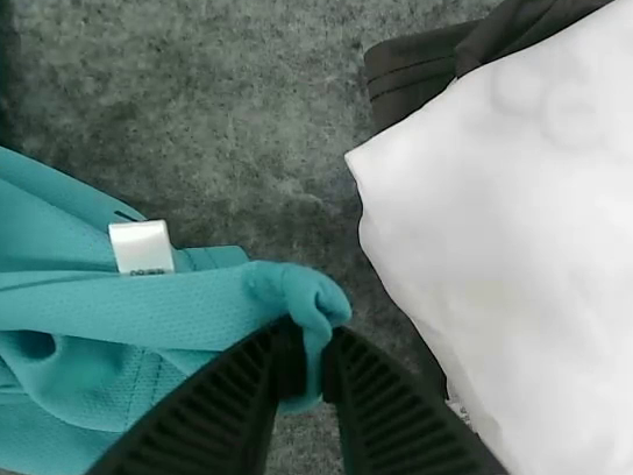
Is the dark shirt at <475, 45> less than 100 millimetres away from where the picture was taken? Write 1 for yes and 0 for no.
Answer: 0
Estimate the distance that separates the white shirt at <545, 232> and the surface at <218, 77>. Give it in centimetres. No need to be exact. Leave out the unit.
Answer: 13
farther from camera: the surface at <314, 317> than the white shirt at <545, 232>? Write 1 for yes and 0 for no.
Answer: 0
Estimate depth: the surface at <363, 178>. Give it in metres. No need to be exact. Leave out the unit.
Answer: 0.17
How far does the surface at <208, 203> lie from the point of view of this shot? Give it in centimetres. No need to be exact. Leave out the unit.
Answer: 20
